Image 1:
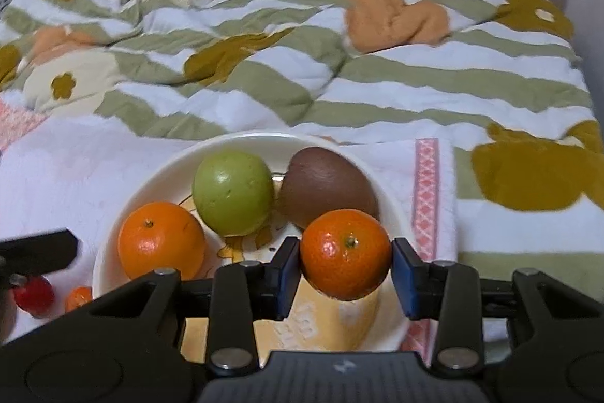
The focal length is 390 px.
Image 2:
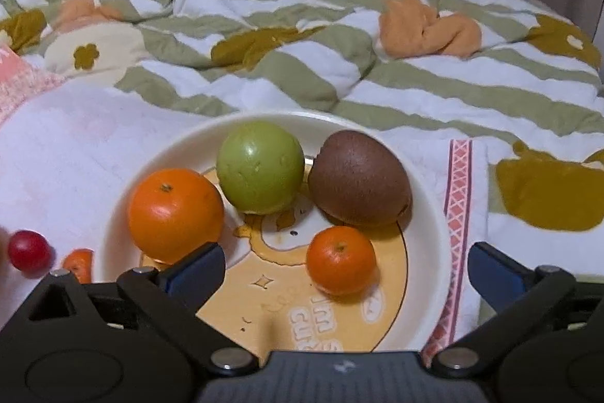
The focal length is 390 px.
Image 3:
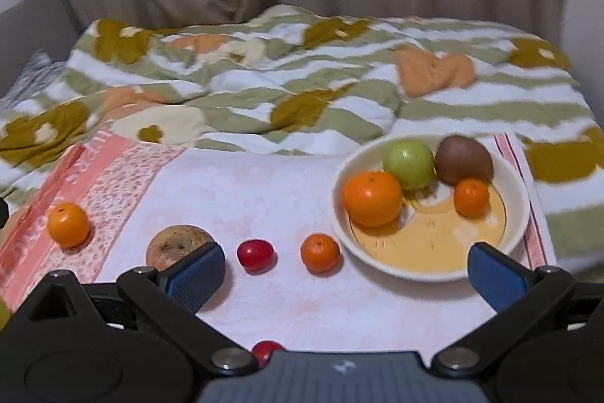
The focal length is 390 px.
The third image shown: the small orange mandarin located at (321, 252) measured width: 3.6 cm
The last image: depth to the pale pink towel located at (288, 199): 42.7 cm
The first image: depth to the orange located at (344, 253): 12.4 cm
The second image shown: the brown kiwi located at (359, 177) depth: 21.7 cm
